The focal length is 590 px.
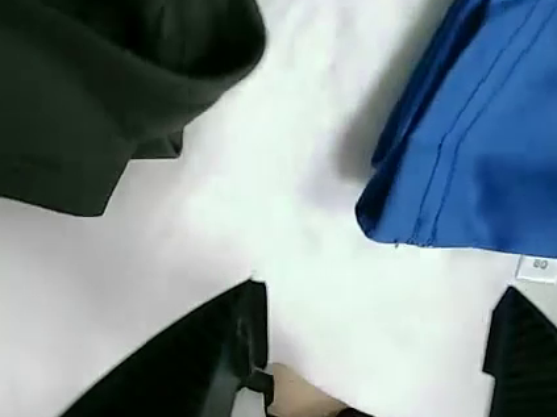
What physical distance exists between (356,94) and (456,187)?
0.042 metres

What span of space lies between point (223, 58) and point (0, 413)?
20.9cm

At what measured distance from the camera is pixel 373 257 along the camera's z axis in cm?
21.5

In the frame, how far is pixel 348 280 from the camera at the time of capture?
0.727ft

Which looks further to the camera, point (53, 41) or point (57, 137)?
point (57, 137)

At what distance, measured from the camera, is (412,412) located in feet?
0.857

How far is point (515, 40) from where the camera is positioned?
0.529 feet

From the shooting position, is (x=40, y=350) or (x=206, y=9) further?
(x=40, y=350)

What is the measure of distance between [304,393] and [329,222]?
96 mm

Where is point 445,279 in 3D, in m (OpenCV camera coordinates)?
(0.062, 0.027, 0.220)

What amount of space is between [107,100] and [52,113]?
17 mm

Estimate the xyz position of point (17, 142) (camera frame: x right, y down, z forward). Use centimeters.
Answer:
(-6.7, -1.7, 15.6)

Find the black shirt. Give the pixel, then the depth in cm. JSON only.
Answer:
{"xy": [42, 48], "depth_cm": 12.0}

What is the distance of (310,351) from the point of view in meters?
0.242

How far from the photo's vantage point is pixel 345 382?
0.251 m

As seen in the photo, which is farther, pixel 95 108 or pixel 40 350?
pixel 40 350

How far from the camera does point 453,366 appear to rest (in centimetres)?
24.5

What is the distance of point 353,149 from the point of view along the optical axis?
0.191m
